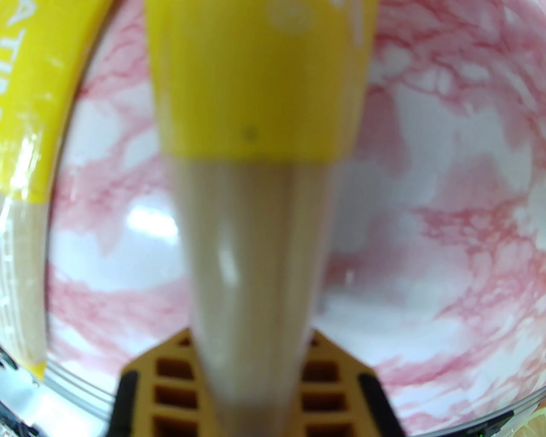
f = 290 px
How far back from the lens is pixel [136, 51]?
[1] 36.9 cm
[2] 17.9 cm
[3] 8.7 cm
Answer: [3] 8.7 cm
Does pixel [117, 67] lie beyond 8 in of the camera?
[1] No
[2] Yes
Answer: [1] No
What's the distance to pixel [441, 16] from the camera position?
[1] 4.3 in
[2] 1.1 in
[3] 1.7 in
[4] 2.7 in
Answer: [4] 2.7 in
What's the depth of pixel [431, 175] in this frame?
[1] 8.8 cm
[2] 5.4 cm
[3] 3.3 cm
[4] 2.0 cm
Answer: [1] 8.8 cm
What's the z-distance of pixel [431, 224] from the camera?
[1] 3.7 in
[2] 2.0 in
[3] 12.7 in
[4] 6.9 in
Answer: [1] 3.7 in
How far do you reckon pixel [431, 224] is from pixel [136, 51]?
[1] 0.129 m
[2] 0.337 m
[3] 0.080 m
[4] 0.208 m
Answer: [1] 0.129 m
